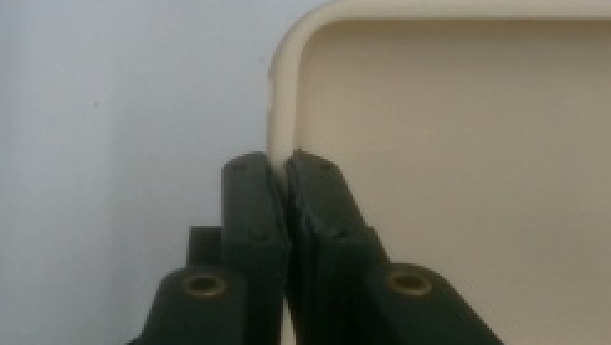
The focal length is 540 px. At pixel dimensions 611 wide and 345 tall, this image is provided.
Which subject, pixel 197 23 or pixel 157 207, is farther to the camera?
pixel 197 23

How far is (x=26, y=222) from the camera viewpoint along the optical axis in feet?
0.53

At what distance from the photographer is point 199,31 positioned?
0.20m

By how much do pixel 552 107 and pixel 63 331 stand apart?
140mm

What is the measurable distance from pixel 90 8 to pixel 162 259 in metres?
0.10

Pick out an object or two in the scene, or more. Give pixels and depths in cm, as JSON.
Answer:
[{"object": "beige hollow", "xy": [545, 187], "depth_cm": 10.5}]

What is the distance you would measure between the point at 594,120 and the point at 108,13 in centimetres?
16.3

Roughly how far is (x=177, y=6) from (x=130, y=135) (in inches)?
2.29

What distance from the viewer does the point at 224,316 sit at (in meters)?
0.06

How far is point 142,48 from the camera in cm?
19.4

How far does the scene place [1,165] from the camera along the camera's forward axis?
165 mm

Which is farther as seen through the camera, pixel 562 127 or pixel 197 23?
pixel 197 23

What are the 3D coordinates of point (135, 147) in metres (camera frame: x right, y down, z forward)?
(-0.059, -0.009, 0.181)

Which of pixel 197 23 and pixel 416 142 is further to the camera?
pixel 197 23

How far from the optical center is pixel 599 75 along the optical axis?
0.10 m

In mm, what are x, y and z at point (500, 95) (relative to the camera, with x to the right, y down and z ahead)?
(33, -13, 99)

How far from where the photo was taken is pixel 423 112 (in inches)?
3.91

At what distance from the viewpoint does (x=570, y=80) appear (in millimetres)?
100
